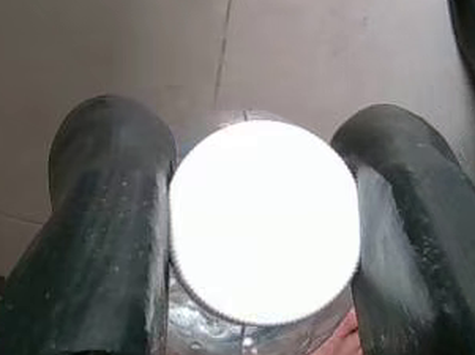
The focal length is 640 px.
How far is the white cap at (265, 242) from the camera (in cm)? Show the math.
True size ~ 2.8 cm
Opposite edges: (265, 120), (265, 324)
Size in the image = 324 - 120 = 204 px
Depth = focal length * true size / size in the image = 640 * 2.8 / 204 = 8.8 cm
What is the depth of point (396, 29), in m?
0.619
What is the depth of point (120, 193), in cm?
7.2
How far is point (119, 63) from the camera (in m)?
0.648
